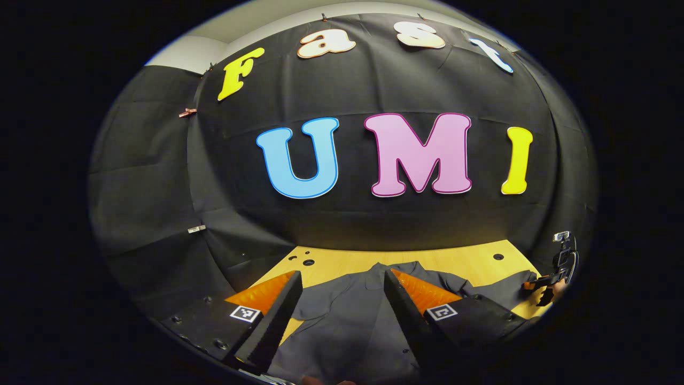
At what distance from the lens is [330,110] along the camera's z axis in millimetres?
512

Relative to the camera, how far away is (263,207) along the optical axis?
0.73 metres

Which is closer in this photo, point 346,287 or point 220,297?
point 346,287

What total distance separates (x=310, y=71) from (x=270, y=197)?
607 millimetres

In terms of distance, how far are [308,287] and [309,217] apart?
1.058ft

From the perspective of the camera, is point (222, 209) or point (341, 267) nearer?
point (341, 267)

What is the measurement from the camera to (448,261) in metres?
0.55

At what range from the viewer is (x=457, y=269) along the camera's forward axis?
47.9 centimetres

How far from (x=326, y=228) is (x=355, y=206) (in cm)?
18.7

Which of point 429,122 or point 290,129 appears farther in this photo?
point 290,129

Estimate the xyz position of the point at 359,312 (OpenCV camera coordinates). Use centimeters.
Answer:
(5.3, 37.6, 38.8)

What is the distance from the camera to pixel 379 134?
0.50m

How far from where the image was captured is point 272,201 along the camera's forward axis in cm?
70.2

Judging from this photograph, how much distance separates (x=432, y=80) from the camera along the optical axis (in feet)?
1.25

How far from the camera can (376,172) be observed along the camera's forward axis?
557mm

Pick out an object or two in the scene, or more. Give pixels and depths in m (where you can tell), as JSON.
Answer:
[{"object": "outstretched sleeve", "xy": [507, 292]}, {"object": "dark grey shirt", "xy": [347, 326], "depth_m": 0.337}, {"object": "wooden table", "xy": [455, 259], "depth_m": 0.538}]

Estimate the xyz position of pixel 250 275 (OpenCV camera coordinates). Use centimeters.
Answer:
(-51.0, 49.7, 77.9)

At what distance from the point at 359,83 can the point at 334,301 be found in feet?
2.65
